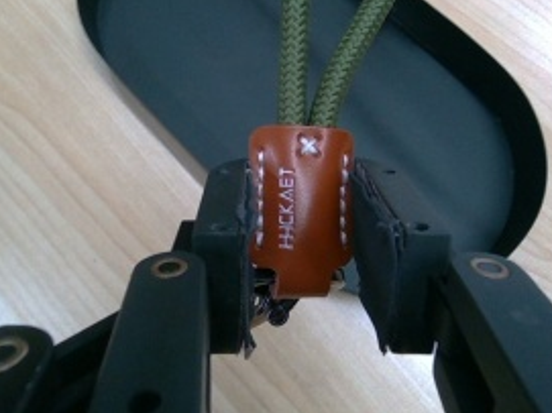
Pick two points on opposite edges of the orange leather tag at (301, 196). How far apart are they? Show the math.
True span ≈ 3.7 cm
Edge pixels: (301, 127), (301, 296)
Span in pixels = 296 − 127 = 169 px
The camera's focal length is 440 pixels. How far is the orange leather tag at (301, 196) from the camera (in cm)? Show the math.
Depth = focal length × true span ÷ span in pixels = 440 × 3.7 ÷ 169 = 9.6 cm
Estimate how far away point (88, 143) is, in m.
0.264
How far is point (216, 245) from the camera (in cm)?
7.5
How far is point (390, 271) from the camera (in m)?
0.077
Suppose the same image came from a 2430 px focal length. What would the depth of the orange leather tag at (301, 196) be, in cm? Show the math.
Depth = focal length × true span ÷ span in pixels = 2430 × 3.7 ÷ 169 = 53.2 cm
